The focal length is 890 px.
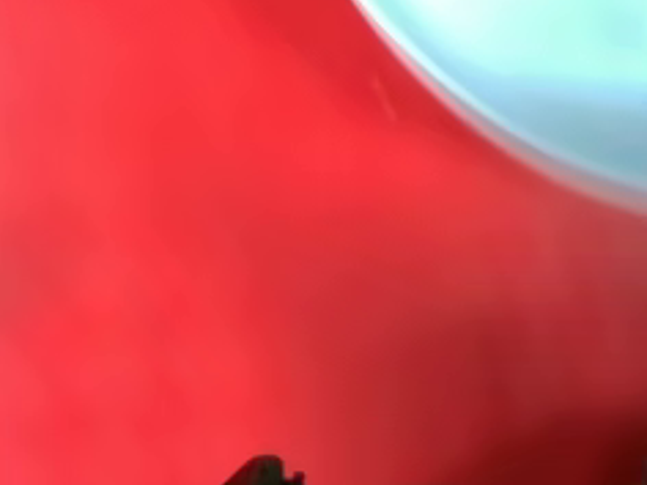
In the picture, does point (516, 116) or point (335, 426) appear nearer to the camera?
point (516, 116)

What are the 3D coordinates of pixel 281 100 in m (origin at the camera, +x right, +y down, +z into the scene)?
(-0.007, -0.024, 0.149)

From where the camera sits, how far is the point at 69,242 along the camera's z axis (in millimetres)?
150

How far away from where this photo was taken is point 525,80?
149 millimetres

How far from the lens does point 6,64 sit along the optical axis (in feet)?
0.458

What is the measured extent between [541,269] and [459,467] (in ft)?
0.141

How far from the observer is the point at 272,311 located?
16.0 cm

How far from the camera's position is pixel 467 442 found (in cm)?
17.6

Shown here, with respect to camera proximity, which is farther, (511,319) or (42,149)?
(511,319)

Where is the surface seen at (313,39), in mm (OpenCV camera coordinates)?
(-1, -33, 147)

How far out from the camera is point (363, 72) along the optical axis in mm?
150

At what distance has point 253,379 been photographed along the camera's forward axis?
0.163 m

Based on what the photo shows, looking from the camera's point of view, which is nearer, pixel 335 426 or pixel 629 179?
pixel 629 179

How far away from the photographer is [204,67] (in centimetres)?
14.5

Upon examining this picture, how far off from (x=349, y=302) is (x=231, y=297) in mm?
21

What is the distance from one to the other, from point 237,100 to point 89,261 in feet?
0.116

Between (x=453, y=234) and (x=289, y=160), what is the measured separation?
0.034 m

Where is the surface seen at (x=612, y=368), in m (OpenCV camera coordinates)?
(0.060, 0.026, 0.178)

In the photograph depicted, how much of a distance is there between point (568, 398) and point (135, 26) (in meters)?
0.109

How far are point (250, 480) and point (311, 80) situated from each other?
78 mm

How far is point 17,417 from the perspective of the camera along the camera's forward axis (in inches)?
6.18
